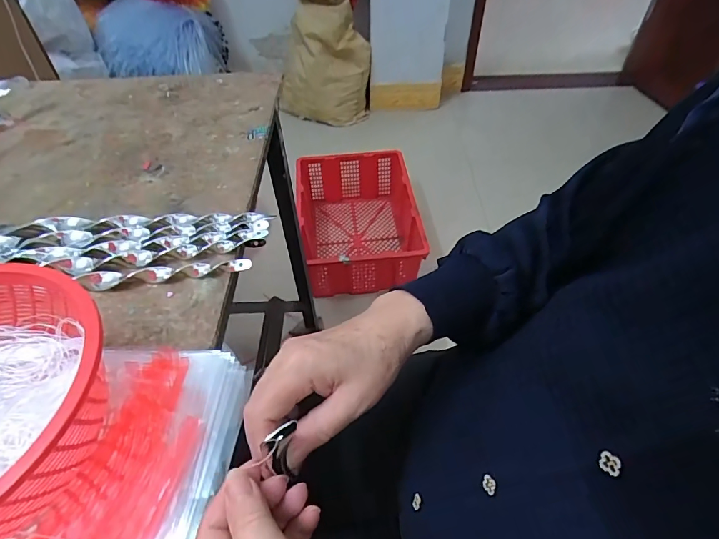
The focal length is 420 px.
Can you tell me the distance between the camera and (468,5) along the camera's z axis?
1861 mm

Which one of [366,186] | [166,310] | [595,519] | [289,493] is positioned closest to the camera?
[595,519]

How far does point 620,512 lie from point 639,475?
0.020m

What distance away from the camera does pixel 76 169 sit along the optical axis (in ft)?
1.655

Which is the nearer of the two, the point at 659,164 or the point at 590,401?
the point at 590,401

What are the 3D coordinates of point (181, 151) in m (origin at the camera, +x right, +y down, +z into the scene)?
(-0.224, -0.148, 0.525)

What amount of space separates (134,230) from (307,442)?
0.284m

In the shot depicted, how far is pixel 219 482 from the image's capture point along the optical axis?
10.55 inches

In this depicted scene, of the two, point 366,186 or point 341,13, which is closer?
point 366,186

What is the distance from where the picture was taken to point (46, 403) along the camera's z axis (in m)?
0.267

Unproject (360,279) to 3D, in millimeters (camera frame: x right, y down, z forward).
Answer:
(3, 30, 1208)

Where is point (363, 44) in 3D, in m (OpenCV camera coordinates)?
(0.017, -0.994, 1.839)

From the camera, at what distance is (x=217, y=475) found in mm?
270

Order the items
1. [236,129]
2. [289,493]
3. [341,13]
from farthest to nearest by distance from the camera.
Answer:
[341,13], [236,129], [289,493]

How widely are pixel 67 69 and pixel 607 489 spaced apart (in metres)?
1.707

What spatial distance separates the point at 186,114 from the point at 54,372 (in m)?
0.415

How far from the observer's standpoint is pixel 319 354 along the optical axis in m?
0.270

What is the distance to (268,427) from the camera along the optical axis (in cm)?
25.4

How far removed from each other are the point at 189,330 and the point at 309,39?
5.470 ft

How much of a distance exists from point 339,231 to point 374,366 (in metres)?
1.219

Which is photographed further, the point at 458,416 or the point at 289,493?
the point at 458,416

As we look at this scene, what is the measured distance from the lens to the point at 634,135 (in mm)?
2128

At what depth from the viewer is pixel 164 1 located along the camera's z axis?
1691 millimetres
